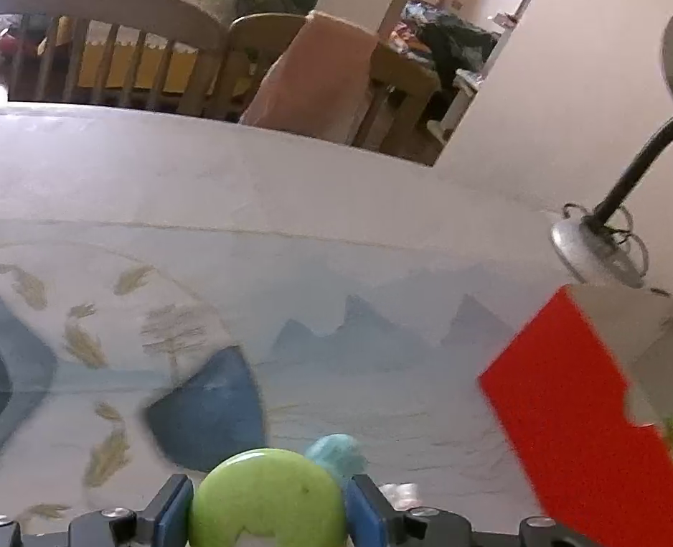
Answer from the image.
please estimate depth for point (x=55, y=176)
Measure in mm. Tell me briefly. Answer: Point (x=55, y=176) has a depth from the camera of 371 mm.
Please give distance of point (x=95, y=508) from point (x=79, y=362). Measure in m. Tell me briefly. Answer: Straight-line distance, point (x=95, y=508) to point (x=79, y=362): 0.087 m.
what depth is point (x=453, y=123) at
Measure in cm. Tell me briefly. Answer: Relative to the camera, point (x=453, y=123) sits at a depth of 310.1 cm.
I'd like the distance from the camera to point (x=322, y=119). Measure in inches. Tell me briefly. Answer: The z-distance from the camera to point (x=322, y=119) is 40.6 in.
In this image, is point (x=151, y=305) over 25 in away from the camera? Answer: No.
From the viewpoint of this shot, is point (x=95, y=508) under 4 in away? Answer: No.
